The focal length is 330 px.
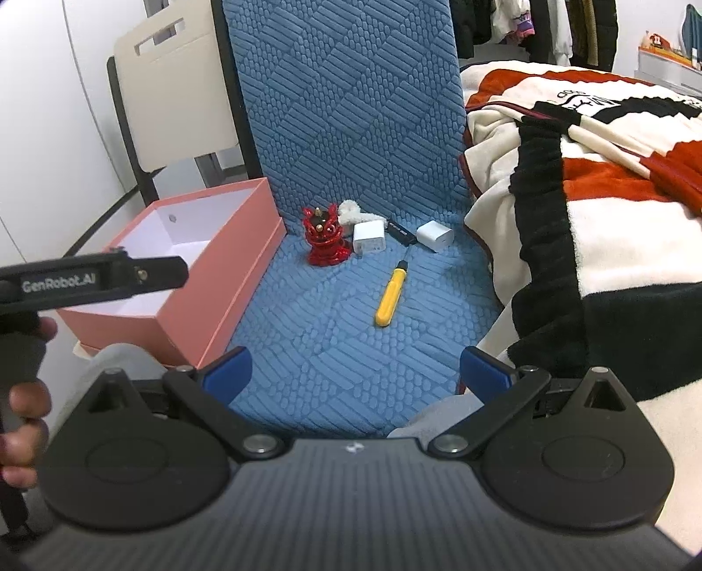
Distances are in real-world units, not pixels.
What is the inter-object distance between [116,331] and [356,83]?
19.73 inches

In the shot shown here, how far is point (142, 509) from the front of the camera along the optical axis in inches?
1.29

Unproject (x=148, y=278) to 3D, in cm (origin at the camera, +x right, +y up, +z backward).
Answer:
(-10.9, -0.4, -14.6)

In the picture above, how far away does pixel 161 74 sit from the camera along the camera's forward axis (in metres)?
0.490

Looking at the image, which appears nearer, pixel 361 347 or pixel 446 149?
pixel 361 347

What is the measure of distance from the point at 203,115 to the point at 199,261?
348 millimetres

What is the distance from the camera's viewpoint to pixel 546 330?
0.209 metres

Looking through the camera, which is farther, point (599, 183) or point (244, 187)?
point (244, 187)

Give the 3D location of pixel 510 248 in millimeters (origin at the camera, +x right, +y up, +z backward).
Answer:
(167, 25, -326)

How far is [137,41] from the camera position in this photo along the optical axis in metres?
0.445

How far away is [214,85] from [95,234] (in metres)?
0.485

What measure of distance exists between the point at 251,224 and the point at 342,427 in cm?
34.0

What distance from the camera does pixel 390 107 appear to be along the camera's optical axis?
0.472 meters

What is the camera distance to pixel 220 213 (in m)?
0.611

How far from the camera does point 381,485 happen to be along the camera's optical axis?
4.6 cm

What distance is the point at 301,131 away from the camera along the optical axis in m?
0.511

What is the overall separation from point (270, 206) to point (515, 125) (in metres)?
0.430

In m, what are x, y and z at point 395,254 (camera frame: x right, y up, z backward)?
(0.063, 0.028, -0.514)

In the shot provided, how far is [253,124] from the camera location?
50.5 cm

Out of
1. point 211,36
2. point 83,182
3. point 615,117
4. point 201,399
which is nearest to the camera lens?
point 201,399

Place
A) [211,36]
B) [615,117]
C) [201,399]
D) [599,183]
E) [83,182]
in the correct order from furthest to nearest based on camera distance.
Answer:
1. [83,182]
2. [211,36]
3. [615,117]
4. [599,183]
5. [201,399]

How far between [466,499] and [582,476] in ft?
0.075
